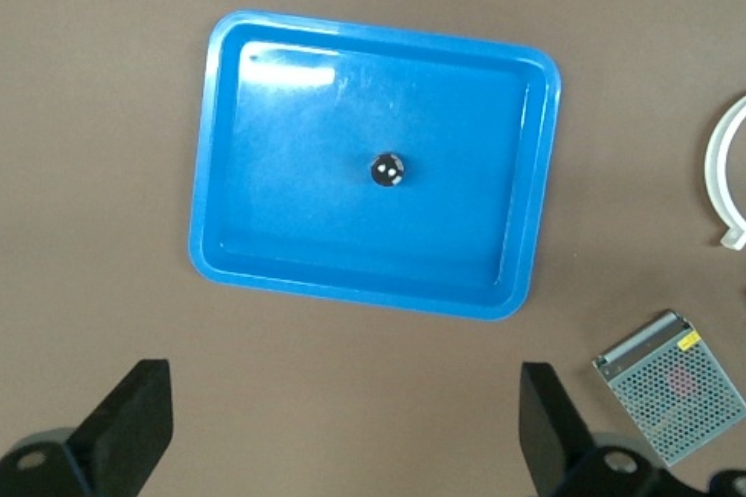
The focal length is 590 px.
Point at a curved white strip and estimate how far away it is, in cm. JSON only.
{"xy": [739, 233], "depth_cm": 57.7}
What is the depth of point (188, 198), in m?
0.603
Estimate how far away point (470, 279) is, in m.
0.605
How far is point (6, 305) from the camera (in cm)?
61.6
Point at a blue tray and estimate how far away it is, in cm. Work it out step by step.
Position in the image: (297, 213)
Edge pixels: (199, 141), (542, 188)
Size in the image = sqrt((542 - 199)^2 + (188 - 141)^2) = 346 px
True size ≈ 33.4 cm
Depth = focal length * true size / size in the image = 590 * 33.4 / 346 = 57.0 cm
